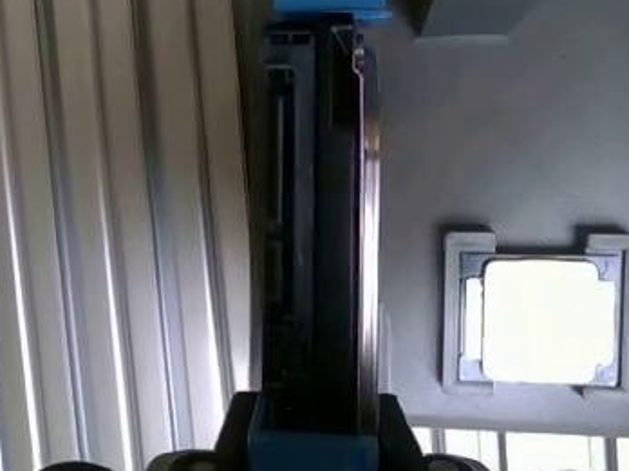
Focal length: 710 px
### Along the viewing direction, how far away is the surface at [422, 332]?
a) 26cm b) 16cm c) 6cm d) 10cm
a

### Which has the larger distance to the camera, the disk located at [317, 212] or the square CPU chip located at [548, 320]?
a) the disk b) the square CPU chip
b

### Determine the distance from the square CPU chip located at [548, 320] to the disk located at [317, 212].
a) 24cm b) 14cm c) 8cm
b

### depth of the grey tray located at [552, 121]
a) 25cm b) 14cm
a

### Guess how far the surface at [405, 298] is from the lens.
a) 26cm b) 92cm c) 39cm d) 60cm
a

